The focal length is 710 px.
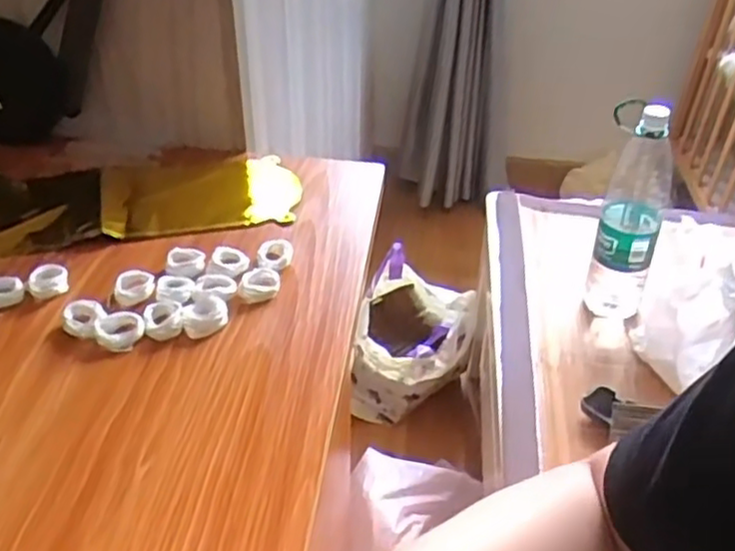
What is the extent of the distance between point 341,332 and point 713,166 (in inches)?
54.22

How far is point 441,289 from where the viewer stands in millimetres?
1422

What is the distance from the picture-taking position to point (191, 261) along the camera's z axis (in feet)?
1.82

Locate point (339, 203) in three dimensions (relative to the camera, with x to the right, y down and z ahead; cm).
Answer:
(-2.7, -6.9, 68.0)

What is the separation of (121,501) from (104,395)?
0.263 feet

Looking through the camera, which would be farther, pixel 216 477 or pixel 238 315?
pixel 238 315

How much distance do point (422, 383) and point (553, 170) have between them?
1.13 m

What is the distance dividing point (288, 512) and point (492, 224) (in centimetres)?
100.0

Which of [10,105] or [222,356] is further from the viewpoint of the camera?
[10,105]

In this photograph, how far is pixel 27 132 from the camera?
0.71 meters

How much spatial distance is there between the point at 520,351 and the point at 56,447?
0.96 m

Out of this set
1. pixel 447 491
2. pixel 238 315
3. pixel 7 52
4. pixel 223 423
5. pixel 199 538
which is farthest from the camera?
pixel 447 491

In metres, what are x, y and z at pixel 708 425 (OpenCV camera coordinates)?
(0.160, 0.071, 0.321)

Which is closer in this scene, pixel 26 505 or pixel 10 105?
pixel 26 505

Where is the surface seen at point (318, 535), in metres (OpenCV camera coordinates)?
(-0.074, 0.395, 1.078)

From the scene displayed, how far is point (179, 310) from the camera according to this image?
505mm

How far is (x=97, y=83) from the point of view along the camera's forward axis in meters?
0.70

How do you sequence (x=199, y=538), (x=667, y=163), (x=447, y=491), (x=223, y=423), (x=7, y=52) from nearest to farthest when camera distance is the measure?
(x=199, y=538) < (x=223, y=423) < (x=7, y=52) < (x=667, y=163) < (x=447, y=491)

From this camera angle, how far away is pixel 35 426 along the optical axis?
1.402 ft

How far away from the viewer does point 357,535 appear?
109.4cm

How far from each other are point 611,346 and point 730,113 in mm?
783

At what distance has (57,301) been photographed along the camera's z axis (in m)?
0.52

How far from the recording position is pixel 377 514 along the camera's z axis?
3.603 ft
